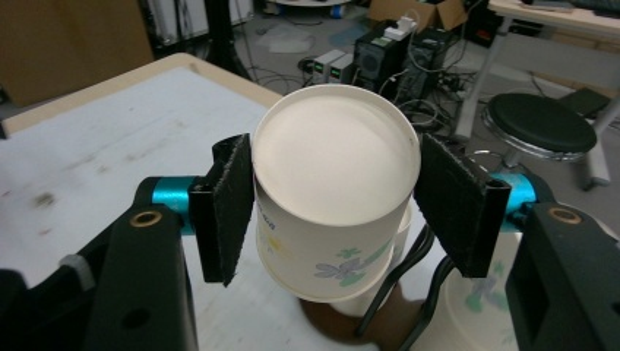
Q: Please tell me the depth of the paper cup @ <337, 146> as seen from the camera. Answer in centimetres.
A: Estimated at 10.6cm.
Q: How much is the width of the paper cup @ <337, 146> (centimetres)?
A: That'd be about 4.8cm.
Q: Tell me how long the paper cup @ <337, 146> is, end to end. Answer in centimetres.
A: Best guess, 8.7cm.
